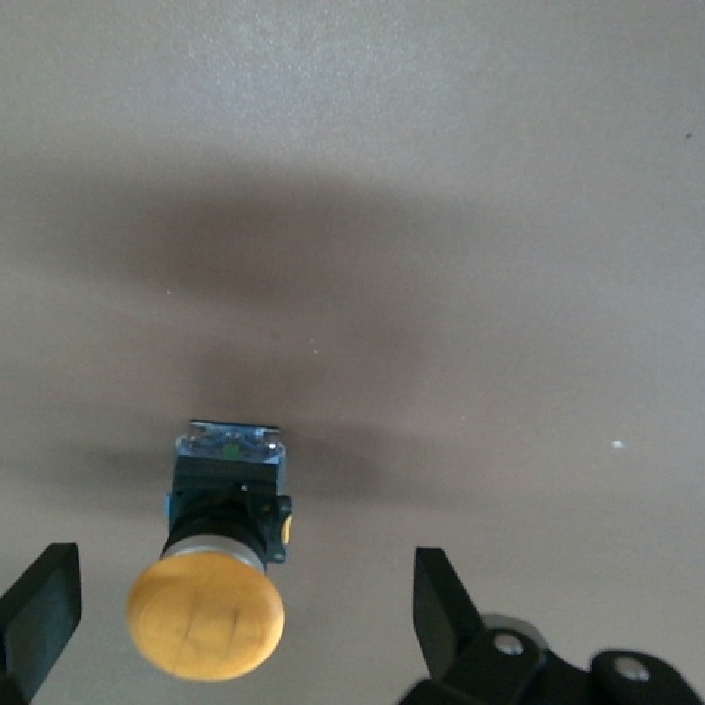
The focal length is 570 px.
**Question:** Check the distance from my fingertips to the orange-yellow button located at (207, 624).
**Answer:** Roughly 34 mm

